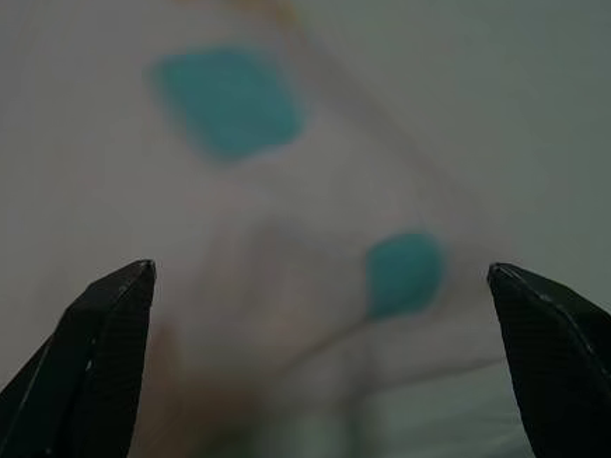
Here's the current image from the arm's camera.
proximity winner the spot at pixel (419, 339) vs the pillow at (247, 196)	the pillow at (247, 196)
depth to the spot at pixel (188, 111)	8 inches
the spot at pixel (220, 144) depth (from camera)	8 inches
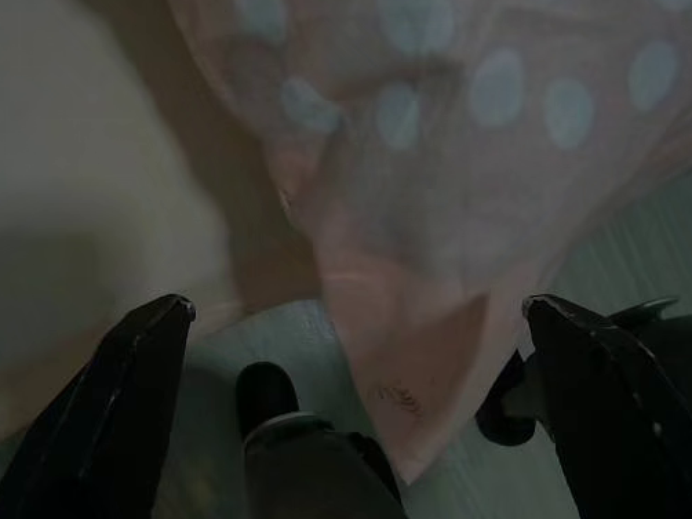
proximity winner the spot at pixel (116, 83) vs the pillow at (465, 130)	the pillow at (465, 130)
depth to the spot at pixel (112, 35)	8 inches
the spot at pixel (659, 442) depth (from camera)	3 inches
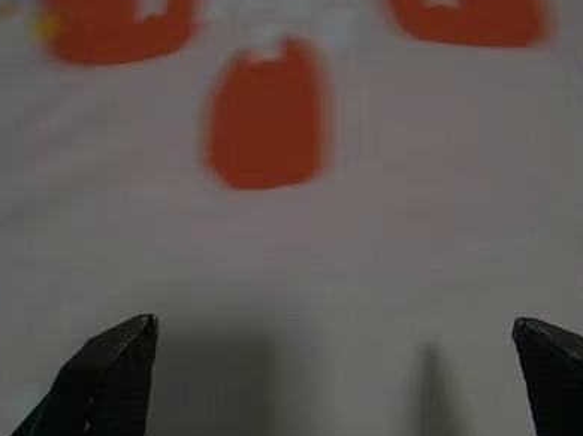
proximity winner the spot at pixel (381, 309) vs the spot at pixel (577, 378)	the spot at pixel (577, 378)
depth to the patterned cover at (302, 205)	7 inches
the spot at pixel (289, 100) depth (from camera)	7 inches
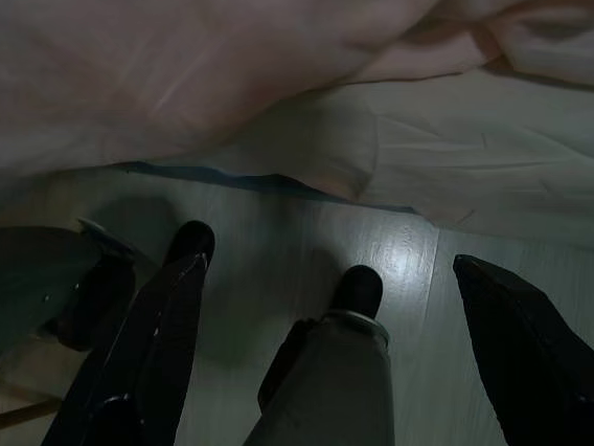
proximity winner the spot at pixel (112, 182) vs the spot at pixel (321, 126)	the spot at pixel (321, 126)
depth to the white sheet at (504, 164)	8 inches
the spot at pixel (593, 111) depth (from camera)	7 inches
